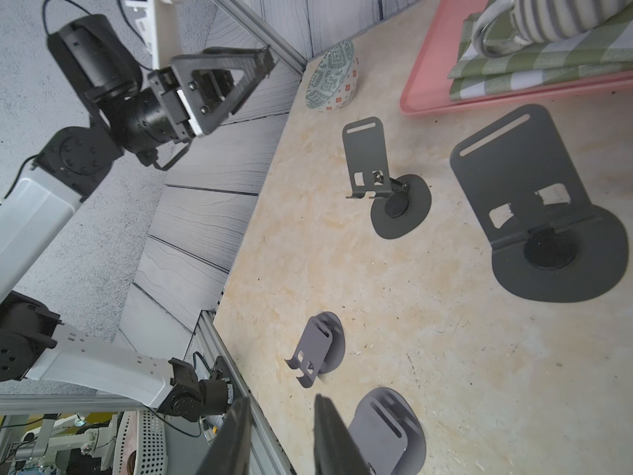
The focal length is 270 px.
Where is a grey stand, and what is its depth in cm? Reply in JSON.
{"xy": [319, 353], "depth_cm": 37.9}
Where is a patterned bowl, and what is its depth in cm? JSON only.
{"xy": [332, 88], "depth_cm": 46.7}
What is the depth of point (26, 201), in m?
0.287
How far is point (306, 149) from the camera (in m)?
0.572
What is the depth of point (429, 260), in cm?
30.6
